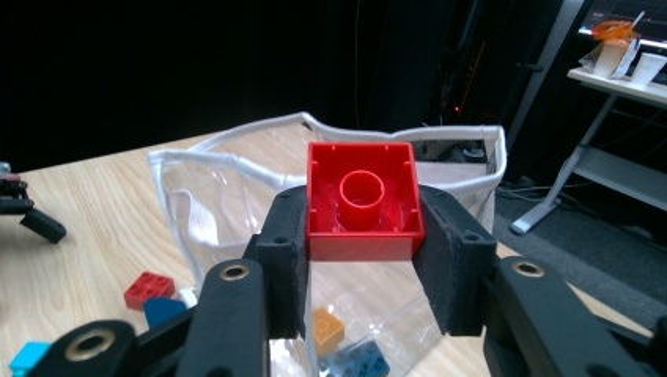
<question>How far do you reckon the point at column 241, row 172 is from the point at column 203, row 113?
A: 3.0 m
B: 1.4 m</question>
<answer>B</answer>
<question>How far do you reckon the point at column 47, row 154 is from the point at column 532, row 302?
A: 1.5 m
B: 2.3 m</question>
<answer>A</answer>
<question>How far do you reckon the point at column 560, row 247 is from the point at column 554, row 115?
A: 1.0 m
B: 0.5 m
C: 0.7 m
D: 1.5 m</question>
<answer>C</answer>
